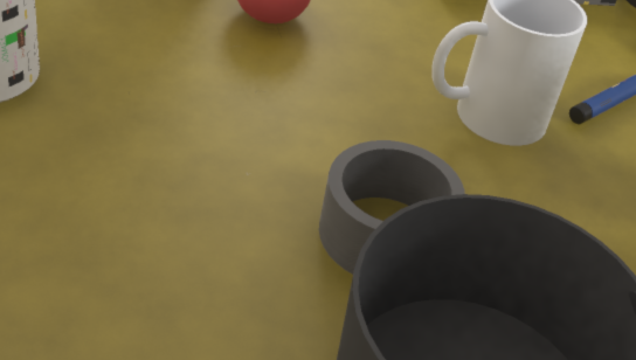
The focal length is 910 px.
How much distance separates the camera from the mug seen at (514, 62)? A rough figure will do. 0.70 meters
Any idea how far the point at (536, 195) is from the mug seen at (514, 62)? A rough figure will do. 0.10 meters
what depth is the point at (380, 200) at
A rough figure will do. 0.68 meters
